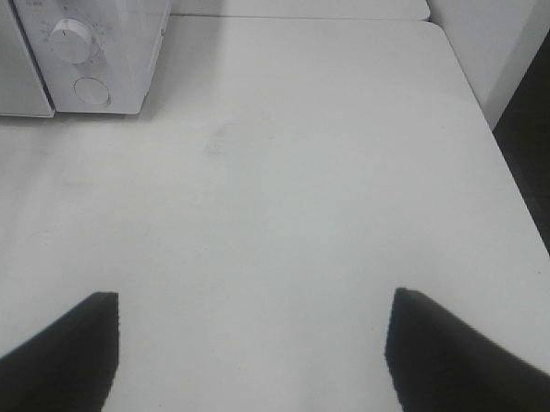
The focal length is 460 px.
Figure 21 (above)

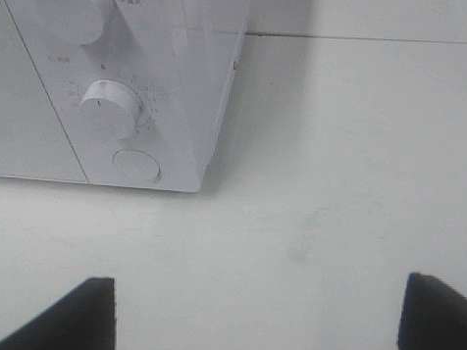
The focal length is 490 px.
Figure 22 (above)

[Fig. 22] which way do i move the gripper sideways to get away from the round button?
right
